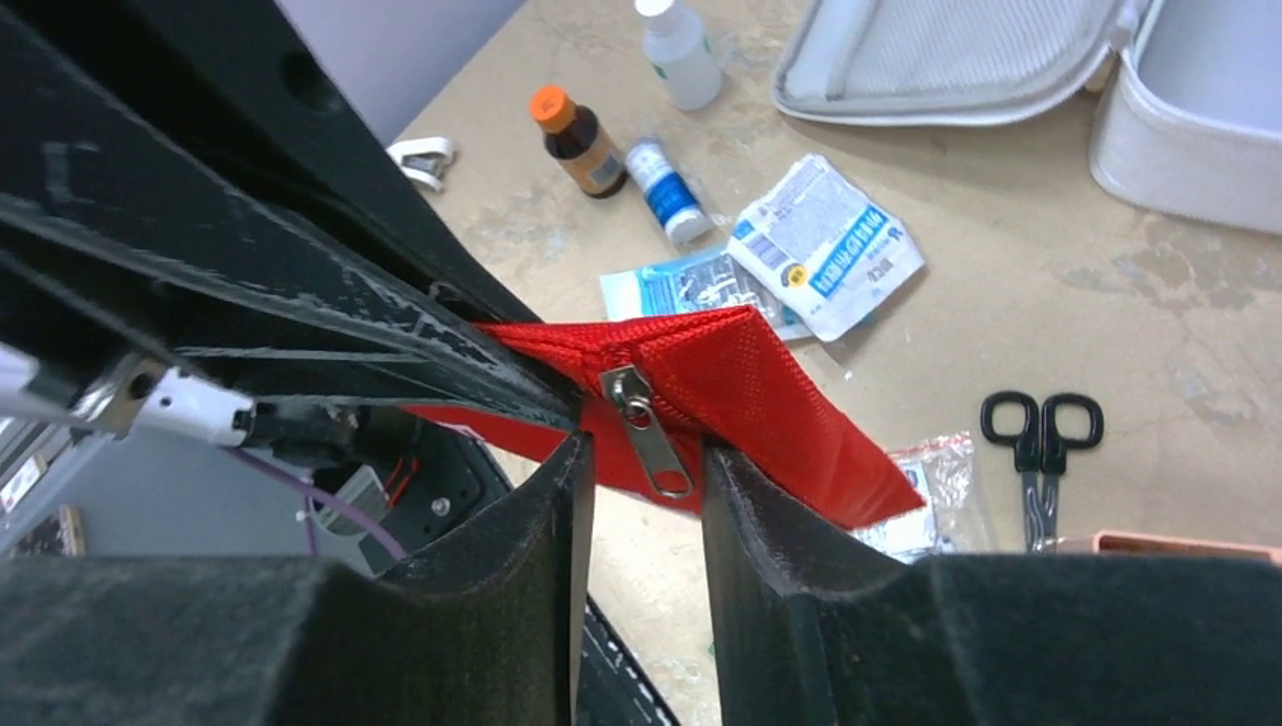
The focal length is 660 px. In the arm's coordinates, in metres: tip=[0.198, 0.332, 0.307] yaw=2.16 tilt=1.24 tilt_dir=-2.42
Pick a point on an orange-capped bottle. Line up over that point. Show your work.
Orange-capped bottle: pixel (581, 147)
Going straight down, the gripper lands at: (646, 440)
Offset right in the picture ≈ -0.139 m
Offset up in the picture ≈ 0.273 m
Picture right, in the arm's axes = (cos(yaw), sin(yaw)) = (cos(2.16), sin(2.16)) = (-0.556, 0.831)
Picture up, in the arm's axes = (-sin(yaw), cos(yaw)) = (-0.831, -0.556)
Move = offset right · picture right + offset up · picture up = -0.139 · (-0.556, 0.831) + 0.273 · (-0.831, -0.556) = (-0.150, -0.267) m
Goal = tip + move = (0.198, 0.332) + (-0.150, -0.267) = (0.048, 0.065) m
Distance to move = √((-0.150)² + (-0.267)²) = 0.306 m
Lined up before the move (within 0.02 m)? 0.306 ≥ 0.02, so no
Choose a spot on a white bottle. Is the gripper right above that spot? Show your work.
White bottle: pixel (679, 49)
Going straight down, the gripper lands at: (646, 440)
Offset right in the picture ≈ -0.061 m, after correcting for the viewing angle (in raw pixels, the point is right of the landing spot)
Offset up in the picture ≈ 0.332 m
Picture right, in the arm's axes = (cos(yaw), sin(yaw)) = (cos(2.16), sin(2.16)) = (-0.556, 0.831)
Picture up, in the arm's axes = (-sin(yaw), cos(yaw)) = (-0.831, -0.556)
Move = offset right · picture right + offset up · picture up = -0.061 · (-0.556, 0.831) + 0.332 · (-0.831, -0.556) = (-0.242, -0.235) m
Goal = tip + move = (0.198, 0.332) + (-0.242, -0.235) = (-0.044, 0.097) m
Distance to move = √((-0.242)² + (-0.235)²) = 0.337 m
Lined up (within 0.02 m)? 0.337 ≥ 0.02, so no
